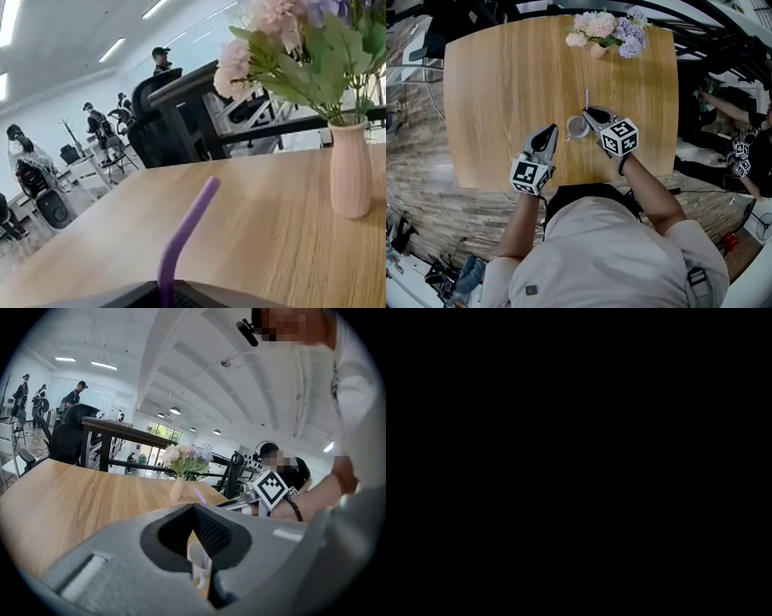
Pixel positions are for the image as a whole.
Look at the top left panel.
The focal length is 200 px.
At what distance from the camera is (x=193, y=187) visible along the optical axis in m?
0.52

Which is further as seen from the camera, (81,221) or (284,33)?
(81,221)

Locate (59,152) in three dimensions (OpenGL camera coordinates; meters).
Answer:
(-3.536, 0.121, -4.756)

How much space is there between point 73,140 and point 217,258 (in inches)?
226.86

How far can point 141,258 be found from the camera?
1.101ft

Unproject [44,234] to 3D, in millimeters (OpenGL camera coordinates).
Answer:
(-2576, -1356, -2795)

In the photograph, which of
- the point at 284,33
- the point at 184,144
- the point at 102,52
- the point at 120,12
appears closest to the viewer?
the point at 284,33

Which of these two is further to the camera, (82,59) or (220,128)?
(82,59)

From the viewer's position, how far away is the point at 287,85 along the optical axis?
226 millimetres

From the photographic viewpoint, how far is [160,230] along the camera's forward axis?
0.40 m

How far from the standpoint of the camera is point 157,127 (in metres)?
0.94

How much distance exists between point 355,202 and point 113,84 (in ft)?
20.25

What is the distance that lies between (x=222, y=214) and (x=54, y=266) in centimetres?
45.4

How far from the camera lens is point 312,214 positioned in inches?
11.06

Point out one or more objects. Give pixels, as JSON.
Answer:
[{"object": "straw", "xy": [175, 245]}]

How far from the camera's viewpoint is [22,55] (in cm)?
361.2

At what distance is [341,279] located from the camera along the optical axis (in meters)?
0.18

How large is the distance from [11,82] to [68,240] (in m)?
5.88
